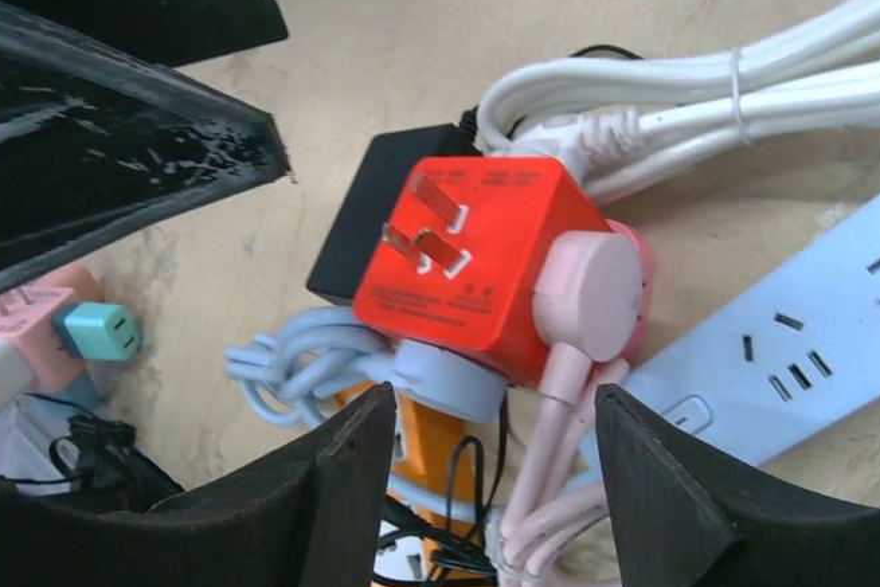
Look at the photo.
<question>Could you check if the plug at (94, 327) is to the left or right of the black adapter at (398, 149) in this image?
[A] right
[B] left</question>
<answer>B</answer>
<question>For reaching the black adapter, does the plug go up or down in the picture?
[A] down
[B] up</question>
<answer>B</answer>
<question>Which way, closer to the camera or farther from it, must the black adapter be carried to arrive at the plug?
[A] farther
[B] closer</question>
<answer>A</answer>
